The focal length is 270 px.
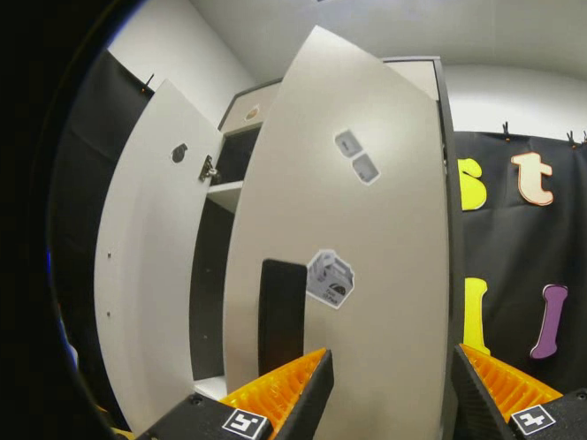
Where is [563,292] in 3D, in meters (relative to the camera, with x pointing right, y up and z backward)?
(0.787, -0.220, -0.453)

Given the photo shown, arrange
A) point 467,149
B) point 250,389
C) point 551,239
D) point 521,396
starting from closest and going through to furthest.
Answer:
point 521,396, point 250,389, point 551,239, point 467,149

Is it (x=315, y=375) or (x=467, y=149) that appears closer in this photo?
(x=315, y=375)

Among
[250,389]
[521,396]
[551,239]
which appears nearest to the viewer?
[521,396]

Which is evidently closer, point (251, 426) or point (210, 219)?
point (251, 426)

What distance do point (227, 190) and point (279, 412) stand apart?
0.552 m

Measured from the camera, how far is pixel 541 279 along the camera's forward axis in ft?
1.667

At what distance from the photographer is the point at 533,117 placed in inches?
27.18

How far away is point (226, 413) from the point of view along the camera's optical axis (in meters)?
0.069

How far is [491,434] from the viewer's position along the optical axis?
0.136 ft

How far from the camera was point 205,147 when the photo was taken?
1.962 ft

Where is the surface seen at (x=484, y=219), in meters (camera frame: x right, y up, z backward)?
(0.569, 0.020, -0.661)

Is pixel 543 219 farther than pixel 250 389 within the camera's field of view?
Yes

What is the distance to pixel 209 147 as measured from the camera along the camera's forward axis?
0.609 m

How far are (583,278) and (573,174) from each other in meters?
0.457

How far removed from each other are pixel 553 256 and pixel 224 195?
0.959m

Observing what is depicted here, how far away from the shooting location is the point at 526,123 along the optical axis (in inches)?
27.51

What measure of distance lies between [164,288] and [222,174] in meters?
0.336

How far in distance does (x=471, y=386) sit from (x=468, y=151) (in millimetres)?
938

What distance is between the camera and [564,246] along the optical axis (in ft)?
1.634

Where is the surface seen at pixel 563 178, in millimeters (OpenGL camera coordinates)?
(904, 230, -559)

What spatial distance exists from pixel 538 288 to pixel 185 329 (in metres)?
0.970

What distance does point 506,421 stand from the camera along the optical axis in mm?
41
